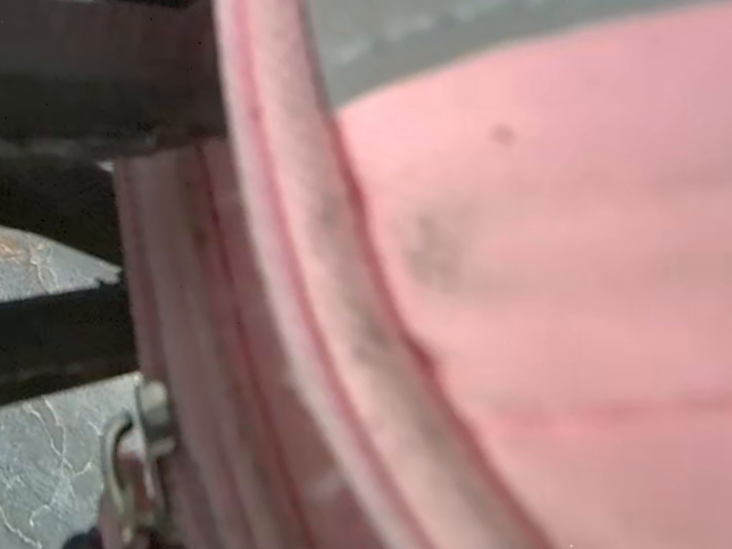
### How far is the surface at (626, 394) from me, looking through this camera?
~5.1 centimetres

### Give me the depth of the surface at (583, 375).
~5.1 centimetres

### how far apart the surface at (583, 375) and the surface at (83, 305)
~5.3 centimetres

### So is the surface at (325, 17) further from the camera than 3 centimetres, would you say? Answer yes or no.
yes

